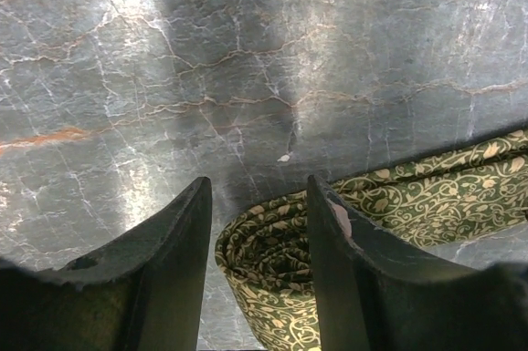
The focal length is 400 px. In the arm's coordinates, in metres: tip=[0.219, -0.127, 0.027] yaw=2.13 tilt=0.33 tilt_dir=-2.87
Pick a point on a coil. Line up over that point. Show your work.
Coil: pixel (270, 264)
Going straight down, the gripper lands at: (253, 153)
Error right in the image ~ 0.005 m
Error up in the image ~ -0.040 m
Image right, in the arm's axes = (cos(yaw), sin(yaw)) = (cos(2.13), sin(2.13)) = (-0.531, 0.848)
Image up, in the arm's axes = (-sin(yaw), cos(yaw)) = (-0.848, -0.531)
Move = error right * image right + error up * image up = 0.005 * (-0.531, 0.848) + (-0.040) * (-0.848, -0.531) = (0.031, 0.025) m
Target = tip + move = (0.219, -0.127) + (0.031, 0.025) = (0.250, -0.102) m
Distance to move = sqrt(0.031**2 + 0.025**2) = 0.040 m
Lined up before moving (within 0.02 m)? 0.040 >= 0.02, so no
